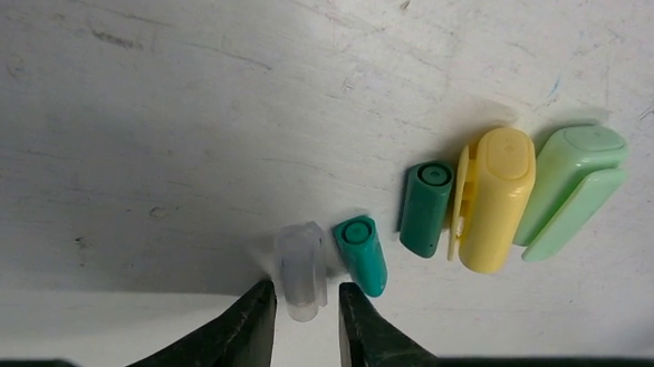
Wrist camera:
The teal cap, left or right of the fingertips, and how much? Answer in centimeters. right by 1.7
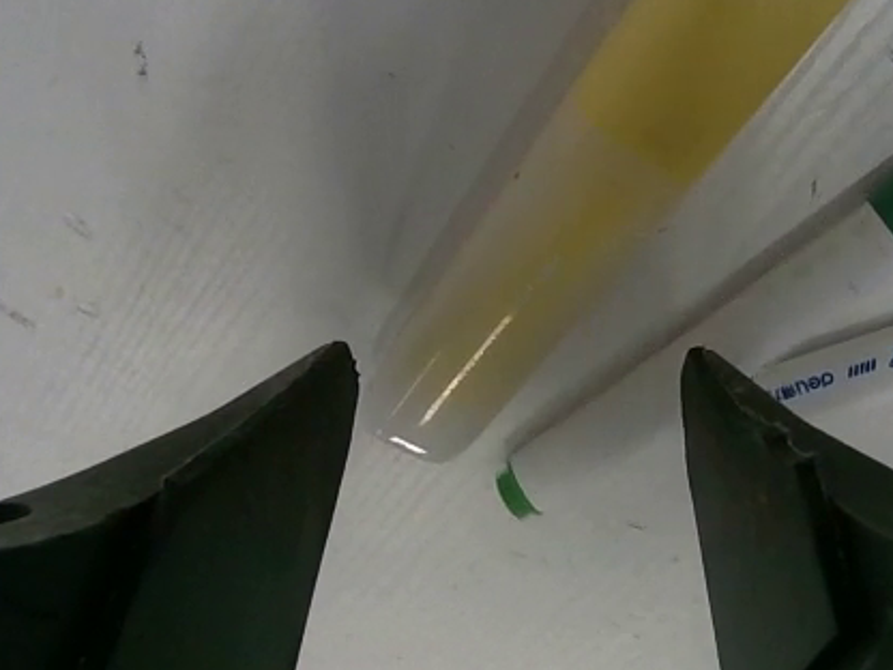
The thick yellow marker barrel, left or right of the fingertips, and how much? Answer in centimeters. right by 1.9
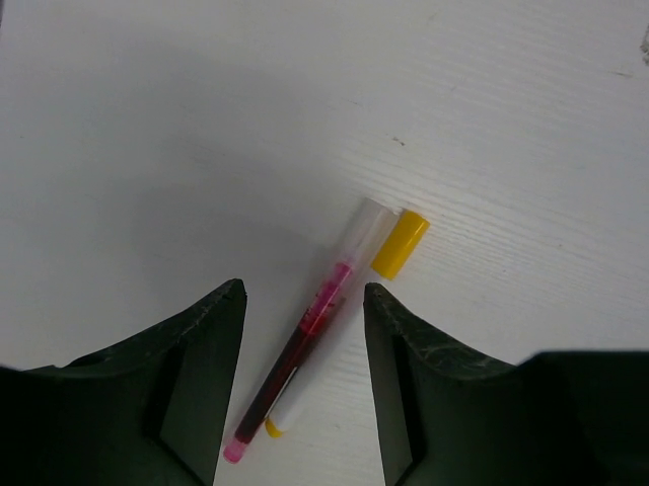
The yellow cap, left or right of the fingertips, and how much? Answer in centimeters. right by 4.1
